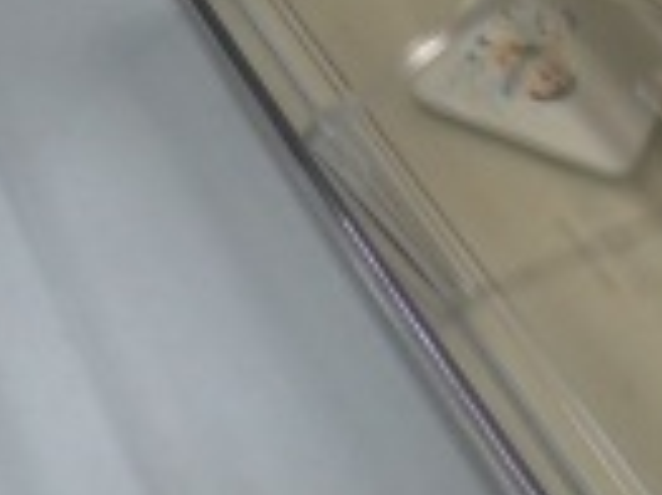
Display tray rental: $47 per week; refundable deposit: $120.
1. distance from camera to the spot near (x=543, y=73)?
289 millimeters
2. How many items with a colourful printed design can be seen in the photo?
There is one item with a colourful printed design.
3. What's the camera depth reading for the spot at (x=174, y=138)?
275 millimeters
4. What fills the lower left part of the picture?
A smooth, pale blue-grey surface
5. The spot at (x=447, y=47) — depth?
294 millimeters
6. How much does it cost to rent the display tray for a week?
$47
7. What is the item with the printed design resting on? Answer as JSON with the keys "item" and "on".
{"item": "item with printed design", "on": "beige surface"}
